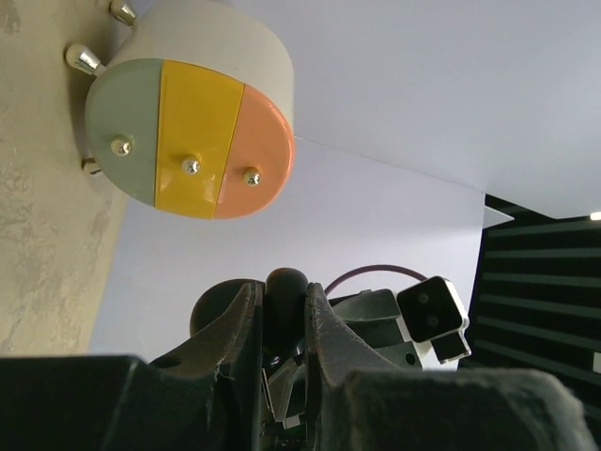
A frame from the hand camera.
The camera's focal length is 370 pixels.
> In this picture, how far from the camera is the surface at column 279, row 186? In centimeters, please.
47.2 centimeters.
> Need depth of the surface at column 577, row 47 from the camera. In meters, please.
0.475 meters.
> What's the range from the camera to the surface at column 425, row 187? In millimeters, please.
1029 millimeters.
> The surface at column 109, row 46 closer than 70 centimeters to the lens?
Yes.
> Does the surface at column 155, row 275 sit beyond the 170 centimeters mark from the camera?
No.
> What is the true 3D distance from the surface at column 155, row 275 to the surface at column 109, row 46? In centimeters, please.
46.0 centimeters.
